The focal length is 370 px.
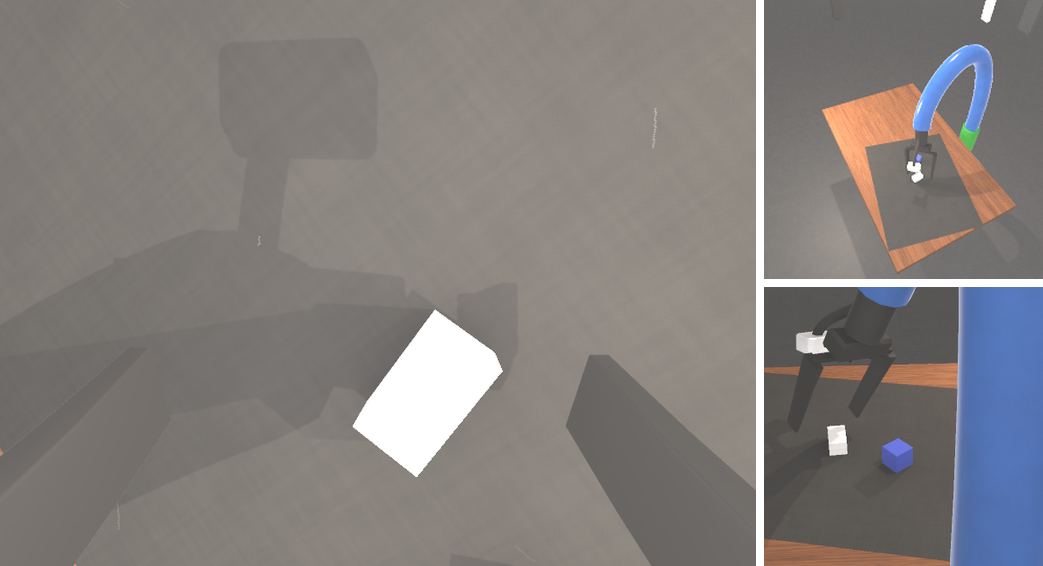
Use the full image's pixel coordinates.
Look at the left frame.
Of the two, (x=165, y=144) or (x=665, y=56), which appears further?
(x=165, y=144)

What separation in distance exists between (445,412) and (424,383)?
1.1 centimetres

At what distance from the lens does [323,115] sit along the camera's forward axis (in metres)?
0.137

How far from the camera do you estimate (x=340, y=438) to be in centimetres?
14.5

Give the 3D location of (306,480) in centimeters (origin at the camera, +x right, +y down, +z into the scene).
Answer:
(-2.9, 8.0, 15.0)

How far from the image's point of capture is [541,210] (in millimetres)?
125

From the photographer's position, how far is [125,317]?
0.528ft

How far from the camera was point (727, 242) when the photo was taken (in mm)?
115

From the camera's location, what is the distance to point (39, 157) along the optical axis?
0.536 feet

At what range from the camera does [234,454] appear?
15.6 centimetres

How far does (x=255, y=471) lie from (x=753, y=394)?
7.05 inches

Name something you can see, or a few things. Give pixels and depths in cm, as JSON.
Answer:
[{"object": "block", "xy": [428, 393], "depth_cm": 11.5}]

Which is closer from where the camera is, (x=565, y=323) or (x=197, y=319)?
(x=565, y=323)

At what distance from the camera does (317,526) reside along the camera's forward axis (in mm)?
150

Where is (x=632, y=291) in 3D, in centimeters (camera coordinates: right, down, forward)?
(8.3, 0.3, 12.1)

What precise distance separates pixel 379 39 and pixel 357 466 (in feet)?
0.519

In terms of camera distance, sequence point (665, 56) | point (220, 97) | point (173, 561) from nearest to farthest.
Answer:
point (665, 56), point (220, 97), point (173, 561)

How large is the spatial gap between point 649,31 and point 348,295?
12.9 centimetres
